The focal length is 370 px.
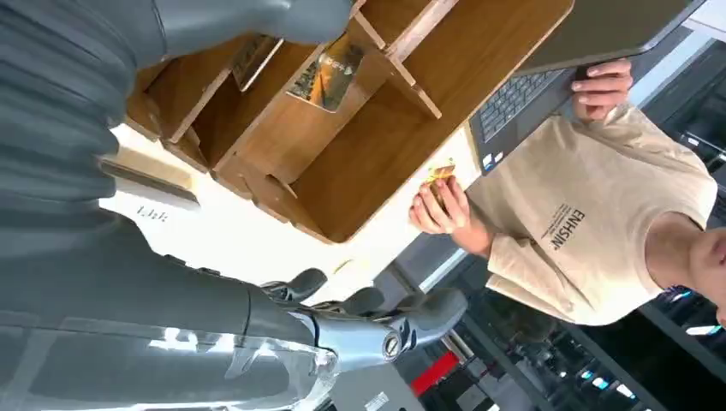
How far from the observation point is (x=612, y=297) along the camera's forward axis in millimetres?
679

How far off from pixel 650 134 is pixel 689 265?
277mm

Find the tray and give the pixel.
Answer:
[402, 128]

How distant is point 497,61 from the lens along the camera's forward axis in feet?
0.666

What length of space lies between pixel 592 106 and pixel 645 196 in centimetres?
25.7

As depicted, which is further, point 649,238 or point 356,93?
point 649,238

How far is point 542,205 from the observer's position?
0.754 m

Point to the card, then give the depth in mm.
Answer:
[325,72], 214 mm

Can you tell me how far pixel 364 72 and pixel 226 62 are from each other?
0.304 ft

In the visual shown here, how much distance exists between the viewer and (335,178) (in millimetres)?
230

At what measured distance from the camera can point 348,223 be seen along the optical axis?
0.712ft

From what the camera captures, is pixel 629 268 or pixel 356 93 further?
pixel 629 268

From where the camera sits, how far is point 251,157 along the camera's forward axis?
0.223m

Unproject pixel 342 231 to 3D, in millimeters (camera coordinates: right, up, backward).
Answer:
(-13, -14, -217)

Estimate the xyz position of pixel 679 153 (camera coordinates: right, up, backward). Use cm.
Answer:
(64.7, 11.2, -75.2)

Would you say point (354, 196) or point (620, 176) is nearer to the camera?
point (354, 196)

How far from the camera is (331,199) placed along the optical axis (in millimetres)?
227

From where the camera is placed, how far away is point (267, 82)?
17.0 cm

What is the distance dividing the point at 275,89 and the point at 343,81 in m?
0.066
